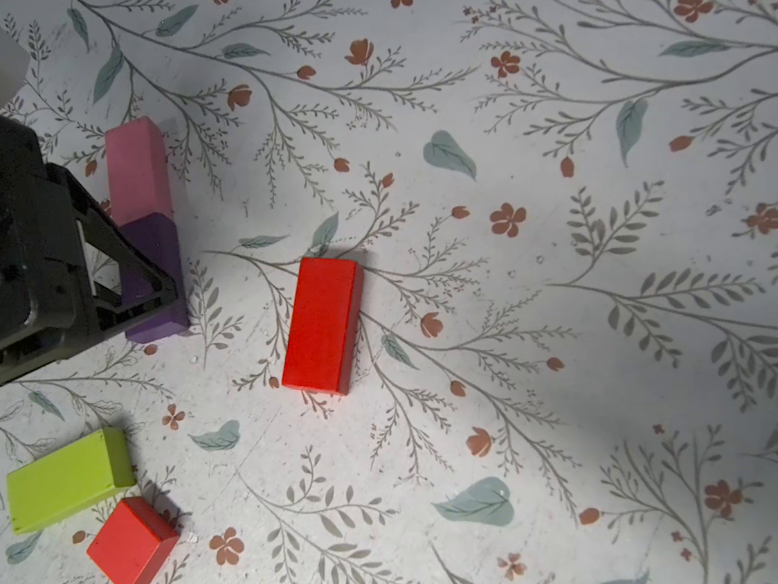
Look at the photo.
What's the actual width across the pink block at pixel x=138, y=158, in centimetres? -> 3.2 cm
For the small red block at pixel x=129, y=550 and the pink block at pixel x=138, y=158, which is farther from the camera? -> the pink block
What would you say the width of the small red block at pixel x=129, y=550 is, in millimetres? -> 33 mm
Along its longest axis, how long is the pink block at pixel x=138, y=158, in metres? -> 0.056 m
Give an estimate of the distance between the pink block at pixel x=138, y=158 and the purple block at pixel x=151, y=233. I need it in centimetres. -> 4.6 cm
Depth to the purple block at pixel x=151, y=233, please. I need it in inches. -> 9.8 in
